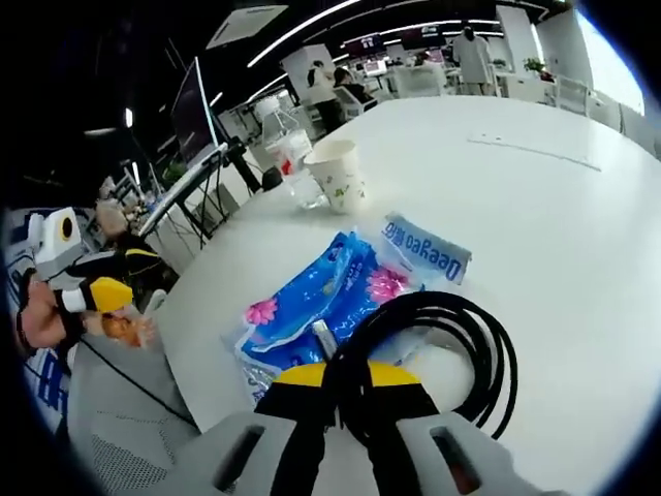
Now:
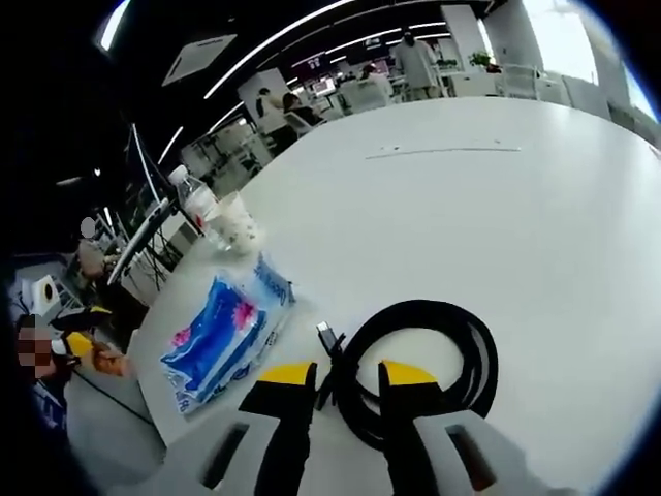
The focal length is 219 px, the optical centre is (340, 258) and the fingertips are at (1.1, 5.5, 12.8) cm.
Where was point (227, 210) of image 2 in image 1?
[343, 157]
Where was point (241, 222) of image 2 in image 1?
[356, 175]
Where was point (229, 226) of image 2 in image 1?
[341, 176]
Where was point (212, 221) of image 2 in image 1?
[317, 166]
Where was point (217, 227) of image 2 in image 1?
[322, 175]
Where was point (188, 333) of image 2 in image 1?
[274, 301]
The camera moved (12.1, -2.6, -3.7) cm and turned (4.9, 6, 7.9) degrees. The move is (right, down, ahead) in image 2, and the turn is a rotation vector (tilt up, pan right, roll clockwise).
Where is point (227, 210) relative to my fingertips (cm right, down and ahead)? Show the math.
Same point in image 1: (343, 157)
Lens distortion: too large to triangulate
Depth by eye ≈ 26.2 cm
Right of the camera ≈ -15.3 cm
Down from the camera ≈ -6.6 cm
Offset = (right, down, depth) - fingertips = (-15.3, -6.6, 26.2) - (1.1, 5.5, 12.8) = (-16.4, -12.1, 13.4) cm
Between the fingers? no
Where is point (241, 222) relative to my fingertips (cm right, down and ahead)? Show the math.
Same point in image 1: (356, 175)
Lens distortion: too large to triangulate
Depth by eye ≈ 28.4 cm
Right of the camera ≈ -14.1 cm
Down from the camera ≈ -5.1 cm
Offset = (right, down, depth) - fingertips = (-14.1, -5.1, 28.4) - (1.1, 5.5, 12.8) = (-15.2, -10.6, 15.6) cm
Between the fingers? no
